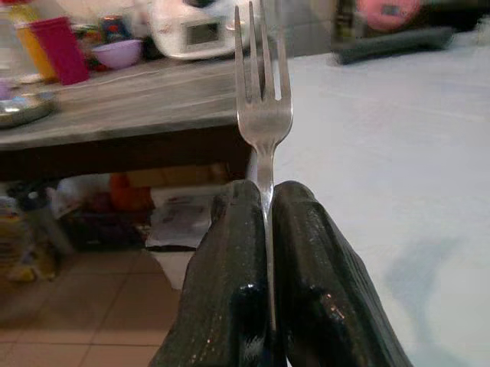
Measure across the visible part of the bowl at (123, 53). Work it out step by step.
Real span ≈ 12.6 cm
Edges: (97, 59), (141, 50)
Apparent span = √((141 - 97)² + (59 - 50)²) = 45 px
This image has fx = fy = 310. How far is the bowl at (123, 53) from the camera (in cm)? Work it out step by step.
Distance = focal length × real span / apparent span = 310 × 12.6 / 45 = 86.8 cm
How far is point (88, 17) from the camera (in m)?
1.013
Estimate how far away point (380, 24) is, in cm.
57.8
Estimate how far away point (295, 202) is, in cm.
7.9
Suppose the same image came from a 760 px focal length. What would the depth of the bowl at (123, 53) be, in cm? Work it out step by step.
Distance = focal length × real span / apparent span = 760 × 12.6 / 45 = 212.8 cm
